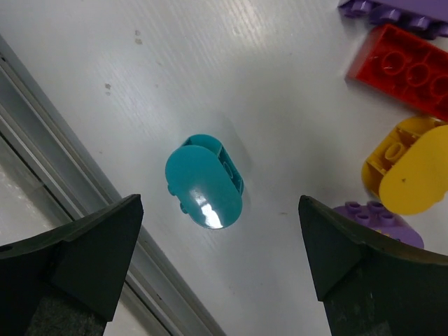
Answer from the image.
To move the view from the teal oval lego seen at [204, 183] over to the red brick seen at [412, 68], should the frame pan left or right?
Right
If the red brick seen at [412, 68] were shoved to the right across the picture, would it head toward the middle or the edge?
The edge
